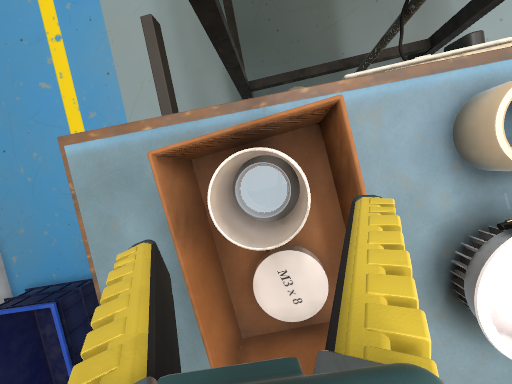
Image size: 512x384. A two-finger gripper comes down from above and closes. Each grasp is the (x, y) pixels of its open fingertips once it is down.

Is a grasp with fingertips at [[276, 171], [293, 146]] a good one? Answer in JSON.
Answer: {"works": true}

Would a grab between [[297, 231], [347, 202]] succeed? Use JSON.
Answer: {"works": false, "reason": "finger_hits_object"}

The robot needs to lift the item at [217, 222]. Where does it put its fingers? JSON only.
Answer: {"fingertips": [[284, 212], [308, 229]]}

